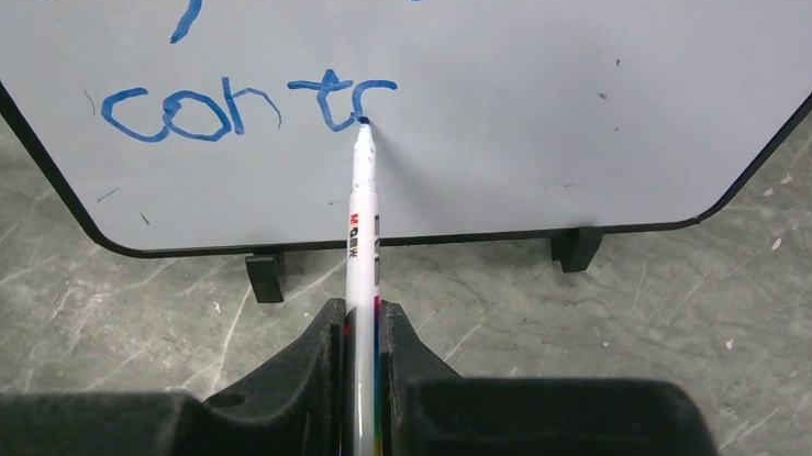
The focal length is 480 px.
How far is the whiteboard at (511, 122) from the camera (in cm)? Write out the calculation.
Physical size ≈ 28.6 cm
Edge pixels: (26, 122), (785, 122)
Size in the image = 785 − 26 = 759 px
Depth = focal length × physical size / size in the image = 480 × 28.6 / 759 = 18.1 cm
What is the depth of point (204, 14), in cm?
13.8
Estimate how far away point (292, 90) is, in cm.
16.0
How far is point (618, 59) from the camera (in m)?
0.161
